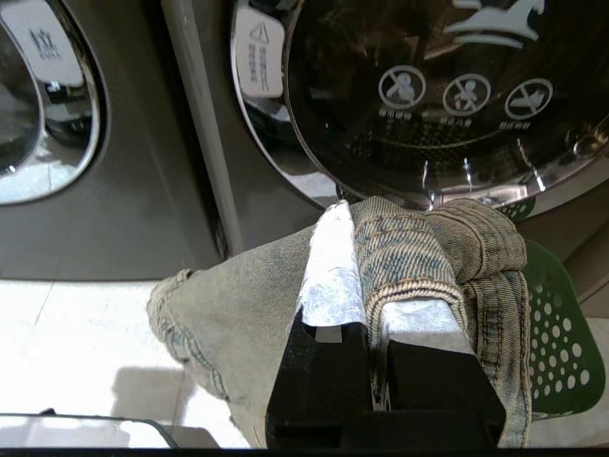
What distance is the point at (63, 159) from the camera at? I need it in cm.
about 58.8 centimeters

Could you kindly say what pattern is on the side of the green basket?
Rows of small holes

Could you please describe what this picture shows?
A black gripper with silvery-wrapped tips holds a pair of faded denim jeans in front of front-loading laundry machines, with a green basket to the right.

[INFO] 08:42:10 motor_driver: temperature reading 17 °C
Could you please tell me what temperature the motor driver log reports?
The log reports a temperature of 17 °C.

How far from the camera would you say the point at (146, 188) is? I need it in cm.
about 66.5 centimeters

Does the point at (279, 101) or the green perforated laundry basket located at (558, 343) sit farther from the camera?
the green perforated laundry basket located at (558, 343)

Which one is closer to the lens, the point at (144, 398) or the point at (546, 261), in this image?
the point at (546, 261)

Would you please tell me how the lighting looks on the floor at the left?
Very bright, with some shadows

